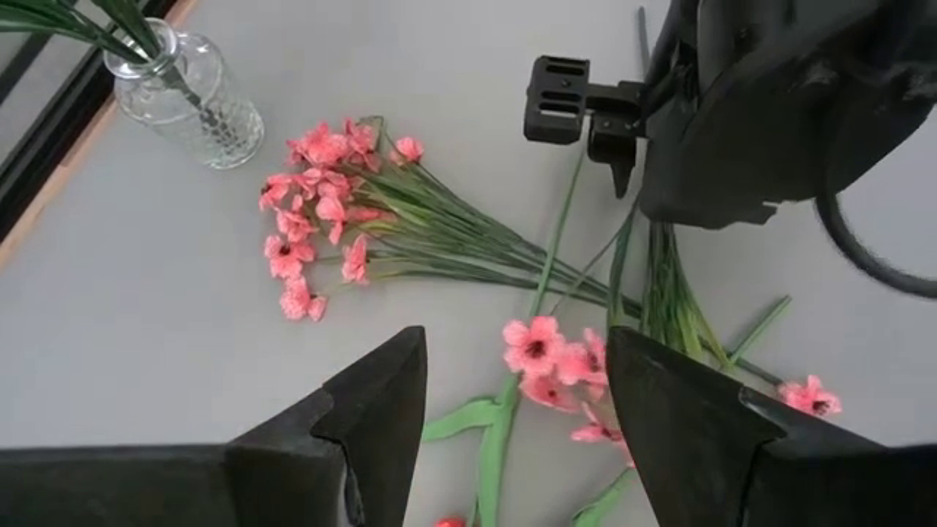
Please state where the bloom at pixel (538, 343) is relative to the camera as three numbers (x, y, z) in millimeters, using axes x right, y down, z forward.
=> 41, 48, 302
Report x, y, z in millimeters for the vase, relative to the camera, with axes x right, y down, z forward.
=> -191, -113, 303
